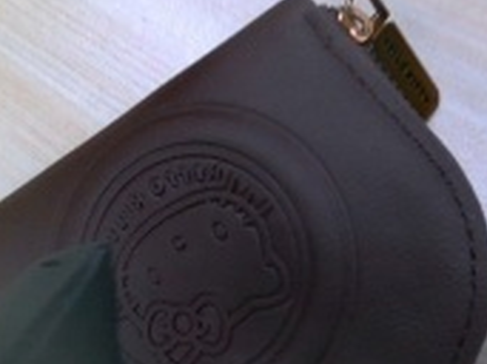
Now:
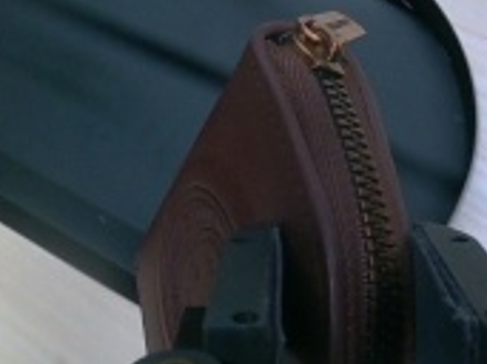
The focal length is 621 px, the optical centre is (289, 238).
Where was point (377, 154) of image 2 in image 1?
moved
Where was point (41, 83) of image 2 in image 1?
out of view
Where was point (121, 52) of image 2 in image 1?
out of view
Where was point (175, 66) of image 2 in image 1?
out of view
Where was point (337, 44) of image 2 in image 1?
moved
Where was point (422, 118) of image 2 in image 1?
out of view
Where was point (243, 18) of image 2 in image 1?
out of view
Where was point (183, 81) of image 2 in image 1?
out of view
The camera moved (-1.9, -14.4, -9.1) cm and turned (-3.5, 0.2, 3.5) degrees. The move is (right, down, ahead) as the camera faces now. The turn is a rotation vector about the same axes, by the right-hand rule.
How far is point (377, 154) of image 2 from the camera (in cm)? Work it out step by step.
In image 1: it moved, so can't triangulate
Depth by eye ≈ 11.1 cm
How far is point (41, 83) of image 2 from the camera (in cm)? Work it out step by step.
In image 1: out of view, so can't triangulate
Depth by eye ≈ 27.2 cm
